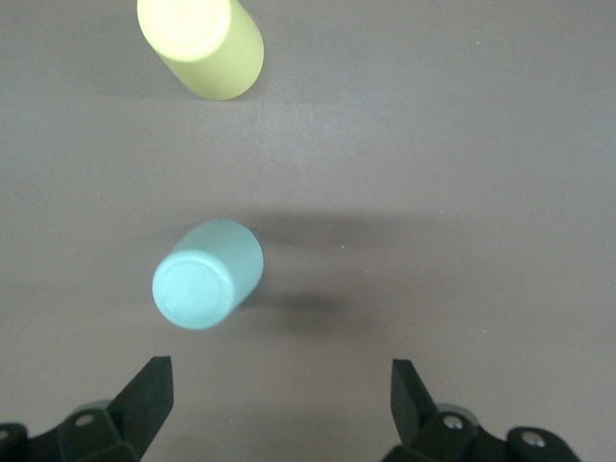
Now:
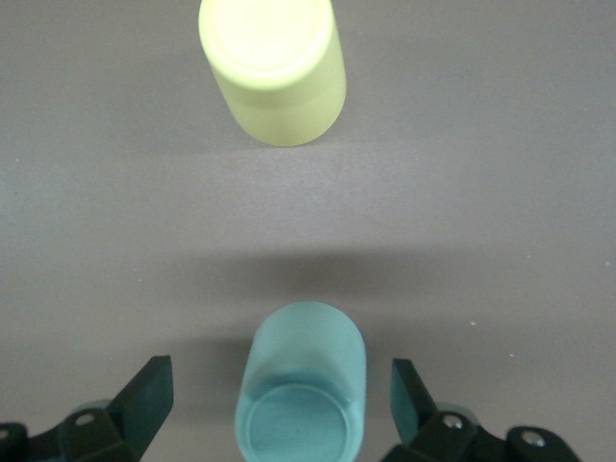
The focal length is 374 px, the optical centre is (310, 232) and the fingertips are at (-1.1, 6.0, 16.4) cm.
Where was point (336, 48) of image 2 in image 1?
[243, 31]
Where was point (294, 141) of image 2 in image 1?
[219, 97]
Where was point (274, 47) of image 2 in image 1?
[189, 33]
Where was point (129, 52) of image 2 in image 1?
[92, 7]
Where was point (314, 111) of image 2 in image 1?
[228, 77]
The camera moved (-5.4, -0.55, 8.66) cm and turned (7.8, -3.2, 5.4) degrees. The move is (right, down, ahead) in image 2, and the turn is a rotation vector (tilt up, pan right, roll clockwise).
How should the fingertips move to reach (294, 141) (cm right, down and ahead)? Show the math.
In image 1: (219, 97)
Lens distortion: small
Corrected for the turn = (219, 97) rotated by (-7.8, 3.2, -5.4) degrees = (234, 161)
Disparity in x = 234 - 294 = -60 px
Pixels from centre = 234 - 310 = -76 px
Depth = (focal length * move right - pixels from centre * move ahead) / disparity = (374 * (-5.4) - (-76) * 8.66) / (-60) = (-2019.6 - (-658.16)) / (-60) = -1361.44 / (-60) = 22.7 cm
Right of the camera = (x - centre x) * depth / focal length = (294 - 310) * 22.7 / 374 = -1.0 cm
Down from the camera = (y - centre y) * depth / focal length = (141 - 232) * 22.7 / 374 = -5.5 cm
From the fingertips = (right, down, depth) - fingertips = (-1.0, -5.5, 22.7) - (-1.1, 6.0, 16.4) = (0.1, -11.5, 6.3) cm
Would the fingertips close on that exact spot? no
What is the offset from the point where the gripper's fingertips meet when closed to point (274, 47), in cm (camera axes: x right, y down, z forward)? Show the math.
In image 1: (189, 33)
Lens distortion: small
Corrected for the turn = (189, 33) rotated by (-7.8, 3.2, -5.4) degrees = (203, 107)
Disparity in x = 203 - 274 = -71 px
Pixels from centre = 203 - 310 = -107 px
Depth = (focal length * move right - pixels from centre * move ahead) / disparity = (374 * (-5.4) - (-107) * 8.66) / (-71) = (-2019.6 - (-926.62)) / (-71) = -1092.98 / (-71) = 15.4 cm
Right of the camera = (x - centre x) * depth / focal length = (274 - 310) * 15.4 / 374 = -1.5 cm
Down from the camera = (y - centre y) * depth / focal length = (47 - 232) * 15.4 / 374 = -7.6 cm
From the fingertips = (right, down, depth) - fingertips = (-1.5, -7.6, 15.4) - (-1.1, 6.0, 16.4) = (-0.4, -13.6, -1.0) cm
Would the fingertips close on that exact spot? no
